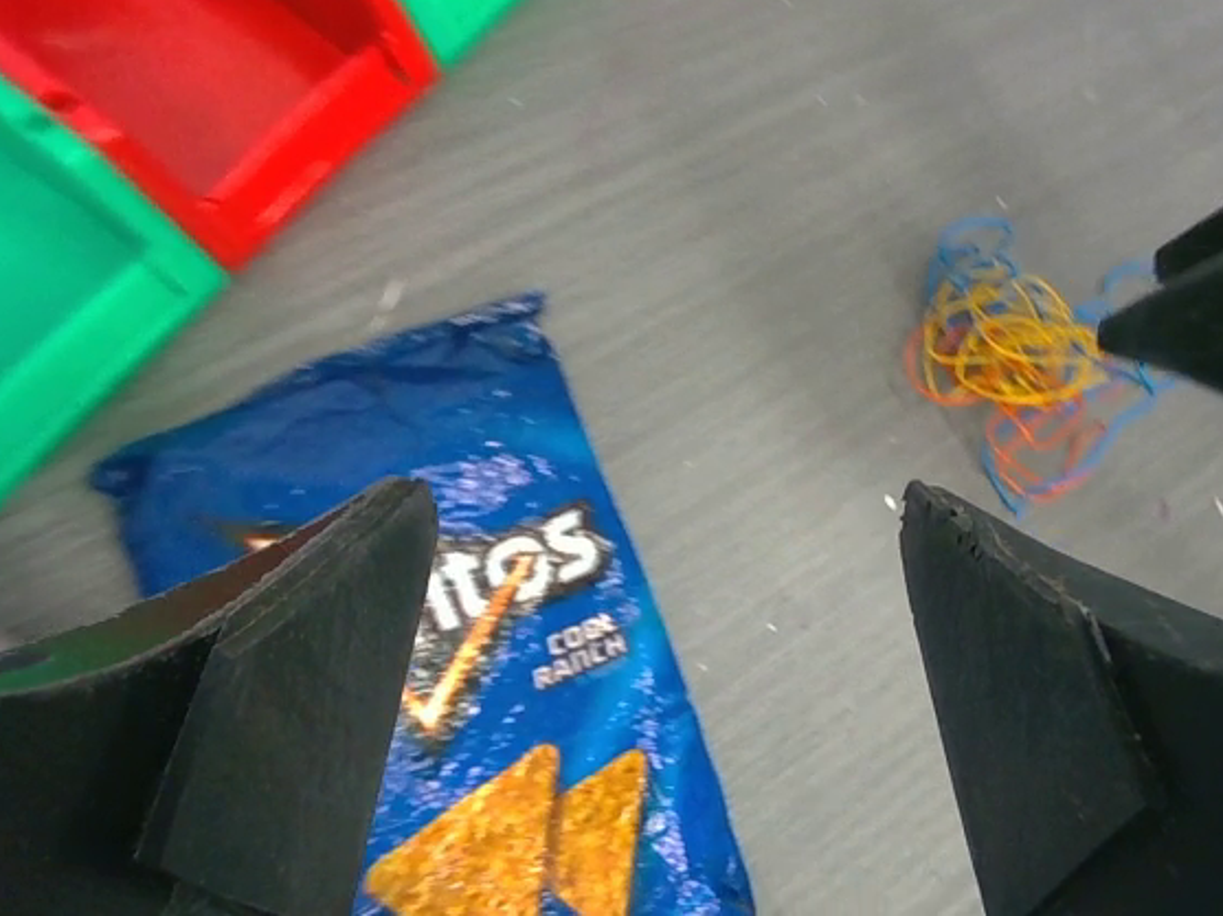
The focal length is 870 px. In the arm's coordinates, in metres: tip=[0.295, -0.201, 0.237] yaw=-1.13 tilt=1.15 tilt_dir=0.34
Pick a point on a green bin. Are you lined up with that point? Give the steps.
Green bin: pixel (95, 302)
Going straight down, the gripper lands at: (561, 567)
Error right in the picture ~ -0.166 m
Error up in the picture ~ 0.086 m
Picture right, in the arm's axes = (cos(yaw), sin(yaw)) = (cos(-1.13), sin(-1.13)) = (0.427, -0.904)
Picture up, in the arm's axes = (-sin(yaw), cos(yaw)) = (0.904, 0.427)
Move = error right * picture right + error up * picture up = -0.166 * (0.427, -0.904) + 0.086 * (0.904, 0.427) = (0.007, 0.187) m
New position = tip + move = (0.295, -0.201) + (0.007, 0.187) = (0.302, -0.014) m
Length of the move = sqrt(0.007**2 + 0.187**2) = 0.187 m
Lined up (within 0.02 m)? 0.187 >= 0.02, so no
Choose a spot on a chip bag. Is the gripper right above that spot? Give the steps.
Chip bag: pixel (547, 785)
Going straight down, the gripper lands at: (561, 567)
Error right in the picture ~ -0.002 m
Error up in the picture ~ -0.077 m
Picture right, in the arm's axes = (cos(yaw), sin(yaw)) = (cos(-1.13), sin(-1.13)) = (0.427, -0.904)
Picture up, in the arm's axes = (-sin(yaw), cos(yaw)) = (0.904, 0.427)
Move = error right * picture right + error up * picture up = -0.002 * (0.427, -0.904) + (-0.077) * (0.904, 0.427) = (-0.070, -0.031) m
New position = tip + move = (0.295, -0.201) + (-0.070, -0.031) = (0.225, -0.232) m
Length of the move = sqrt((-0.070)**2 + (-0.031)**2) = 0.077 m
Lined up (within 0.02 m)? 0.077 >= 0.02, so no
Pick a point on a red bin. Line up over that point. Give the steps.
Red bin: pixel (207, 25)
Going straight down, the gripper lands at: (561, 567)
Error right in the picture ~ -0.159 m
Error up in the picture ~ 0.228 m
Picture right, in the arm's axes = (cos(yaw), sin(yaw)) = (cos(-1.13), sin(-1.13)) = (0.427, -0.904)
Picture up, in the arm's axes = (-sin(yaw), cos(yaw)) = (0.904, 0.427)
Move = error right * picture right + error up * picture up = -0.159 * (0.427, -0.904) + 0.228 * (0.904, 0.427) = (0.138, 0.241) m
New position = tip + move = (0.295, -0.201) + (0.138, 0.241) = (0.433, 0.040) m
Length of the move = sqrt(0.138**2 + 0.241**2) = 0.278 m
Lined up before moving (within 0.02 m)? 0.278 >= 0.02, so no
